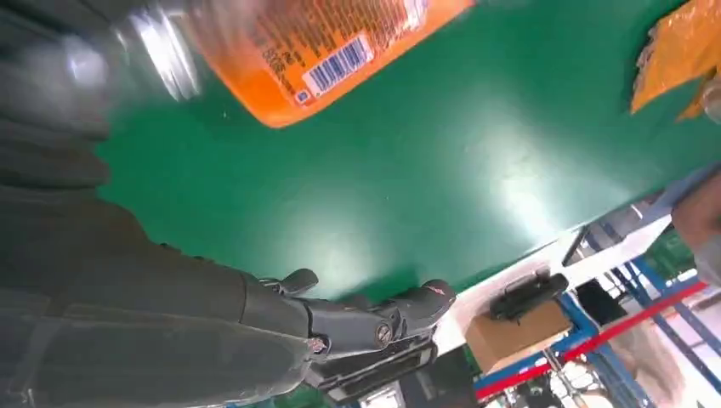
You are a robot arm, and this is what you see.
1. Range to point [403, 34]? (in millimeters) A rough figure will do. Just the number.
160
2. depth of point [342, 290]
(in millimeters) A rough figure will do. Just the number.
507
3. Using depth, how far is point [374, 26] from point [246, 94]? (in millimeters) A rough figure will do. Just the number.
60
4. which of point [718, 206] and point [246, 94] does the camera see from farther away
point [718, 206]
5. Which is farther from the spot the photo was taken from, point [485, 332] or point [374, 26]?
point [485, 332]
